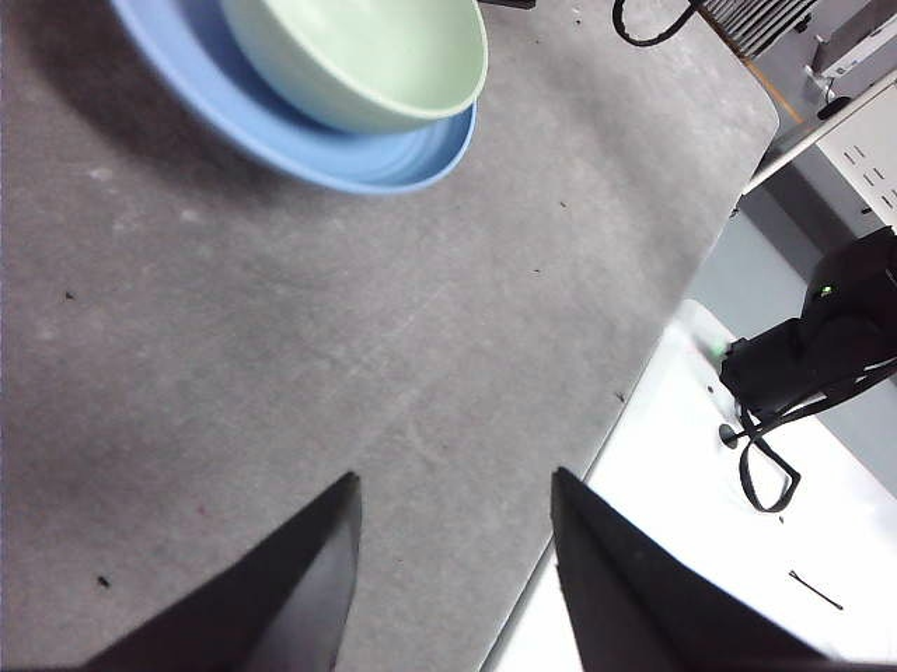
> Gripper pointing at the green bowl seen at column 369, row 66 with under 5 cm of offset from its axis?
no
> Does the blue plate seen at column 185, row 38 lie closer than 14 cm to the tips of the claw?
no
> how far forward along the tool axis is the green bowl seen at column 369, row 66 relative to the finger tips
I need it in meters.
approximately 0.312 m
